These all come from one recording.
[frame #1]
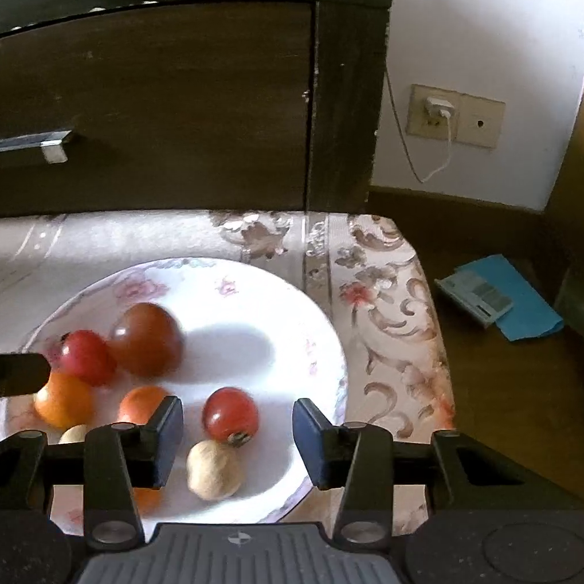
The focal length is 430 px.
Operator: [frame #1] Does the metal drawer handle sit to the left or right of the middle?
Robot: left
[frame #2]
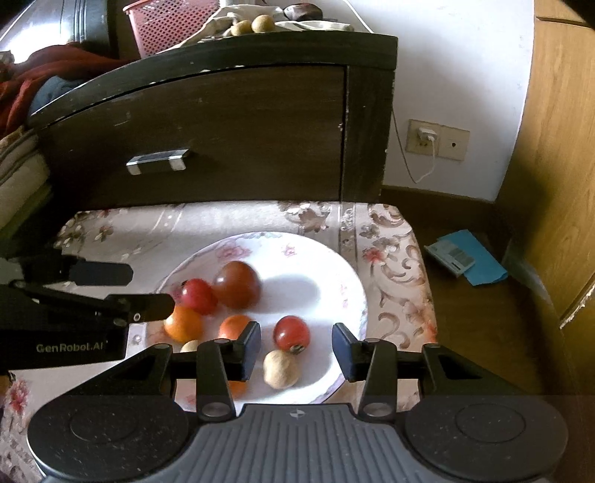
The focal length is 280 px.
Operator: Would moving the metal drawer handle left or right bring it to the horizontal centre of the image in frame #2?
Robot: right
